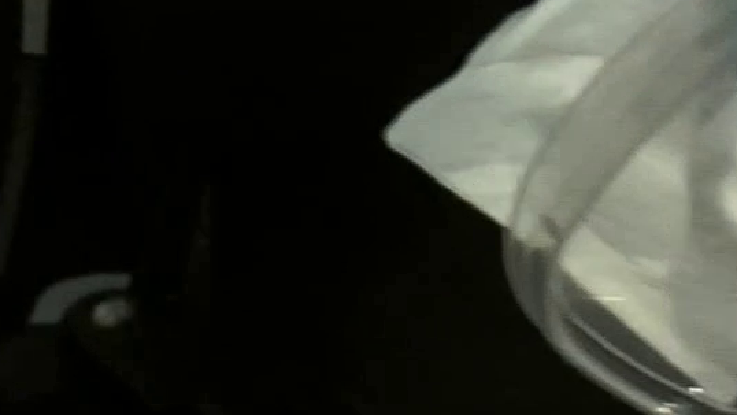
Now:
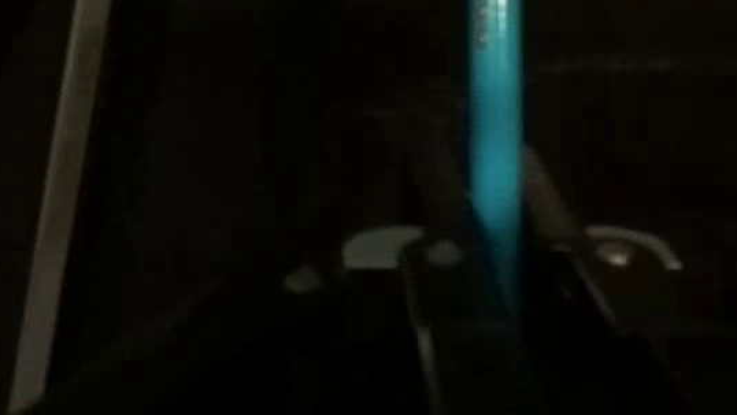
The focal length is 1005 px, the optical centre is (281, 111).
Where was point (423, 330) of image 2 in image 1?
on the gripper
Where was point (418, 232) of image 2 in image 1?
on the gripper
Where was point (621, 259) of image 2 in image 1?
on the gripper
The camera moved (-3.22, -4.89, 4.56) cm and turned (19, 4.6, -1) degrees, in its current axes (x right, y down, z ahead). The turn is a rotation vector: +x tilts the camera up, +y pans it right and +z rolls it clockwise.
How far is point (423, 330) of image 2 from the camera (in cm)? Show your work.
Same point in image 1: it moves with the camera, so can't triangulate
Depth ≈ 10.8 cm
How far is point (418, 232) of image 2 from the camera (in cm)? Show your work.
Same point in image 1: it moves with the camera, so can't triangulate
Depth ≈ 14.3 cm
